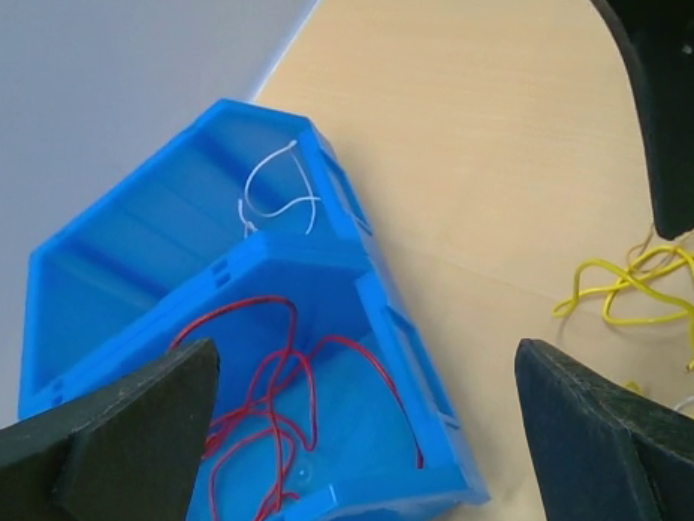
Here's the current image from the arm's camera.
**What's the lateral misalignment of the larger blue two-part bin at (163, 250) relative to the jaws? Report lengths in cm. Tell me briefly.**
Close to 17.7 cm left.

**how far till the fingertips are even with the larger blue two-part bin
Report lengths in cm. Tell me briefly.**
Close to 24.1 cm.

